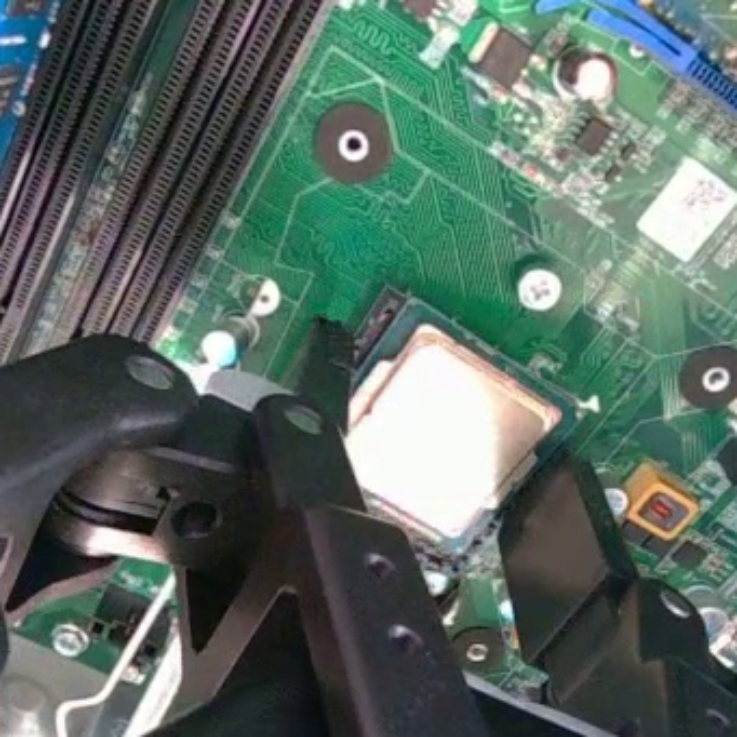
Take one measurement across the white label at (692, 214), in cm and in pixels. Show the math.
Physical size ≈ 1.1 cm
Opposite edges: (661, 191), (715, 231)
Size in the image = √((715 - 661)² + (231 - 191)²) = 67 px
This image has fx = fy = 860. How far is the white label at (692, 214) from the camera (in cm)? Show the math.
Depth = focal length × physical size / size in the image = 860 × 1.1 / 67 = 14.1 cm
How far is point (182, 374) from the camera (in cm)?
10.9
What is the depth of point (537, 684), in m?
0.19
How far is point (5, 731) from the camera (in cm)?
20.0
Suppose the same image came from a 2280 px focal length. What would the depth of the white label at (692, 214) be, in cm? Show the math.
Depth = focal length × physical size / size in the image = 2280 × 1.1 / 67 = 37.4 cm
